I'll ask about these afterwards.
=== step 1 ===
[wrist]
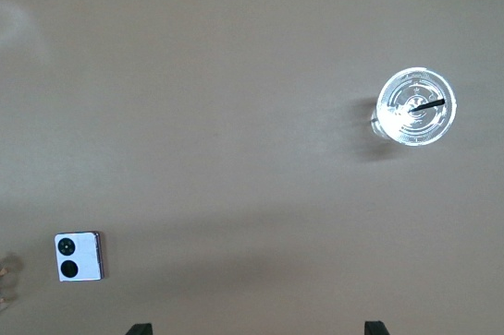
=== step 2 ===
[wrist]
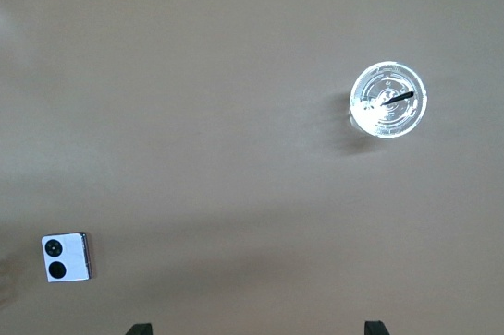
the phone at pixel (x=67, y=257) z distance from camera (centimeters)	62.4
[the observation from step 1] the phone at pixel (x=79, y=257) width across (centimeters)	8.0
